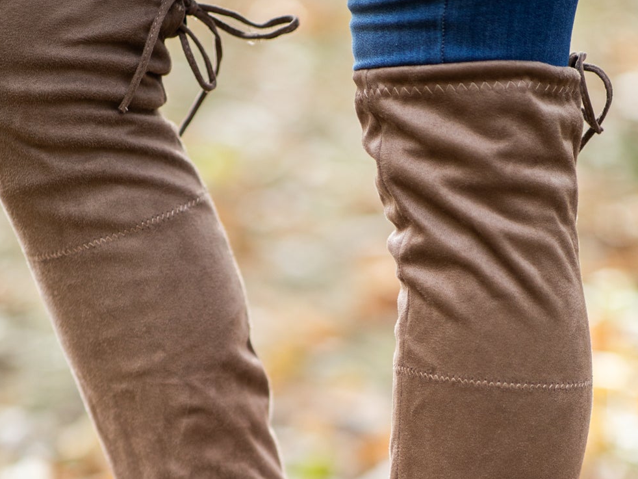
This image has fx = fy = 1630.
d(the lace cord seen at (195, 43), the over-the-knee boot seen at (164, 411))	24.8 cm.
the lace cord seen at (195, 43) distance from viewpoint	107.1 cm.
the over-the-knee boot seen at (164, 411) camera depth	102.1 cm.
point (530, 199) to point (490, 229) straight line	3.0 cm.
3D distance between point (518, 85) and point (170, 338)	26.2 cm.
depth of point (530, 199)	92.3 cm.
